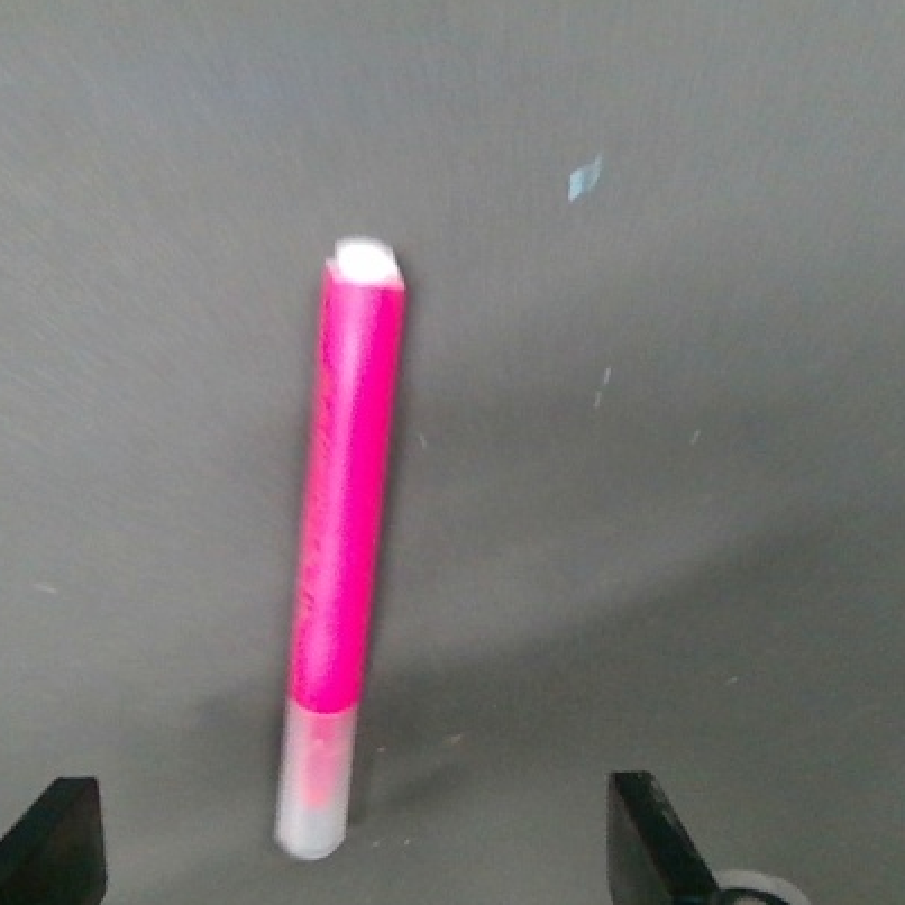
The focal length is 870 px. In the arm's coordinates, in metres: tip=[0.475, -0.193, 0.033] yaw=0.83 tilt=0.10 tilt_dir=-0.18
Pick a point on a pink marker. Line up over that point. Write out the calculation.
Pink marker: pixel (364, 293)
Where the gripper would land: (360, 741)
Gap right in the picture ≈ 0.005 m
Gap up in the picture ≈ 0.102 m
Picture right, in the arm's axes = (cos(yaw), sin(yaw)) = (cos(0.83), sin(0.83)) = (0.675, 0.738)
Picture up, in the arm's axes = (-sin(yaw), cos(yaw)) = (-0.738, 0.675)
Move = gap right · picture right + gap up · picture up = 0.005 · (0.675, 0.738) + 0.102 · (-0.738, 0.675) = (-0.072, 0.073) m
Goal = tip + move = (0.475, -0.193) + (-0.072, 0.073) = (0.403, -0.120) m
Length of the move = √((-0.072)² + 0.073²) = 0.103 m
Lined up before moving (within 0.02 m)? 0.103 ≥ 0.02, so no
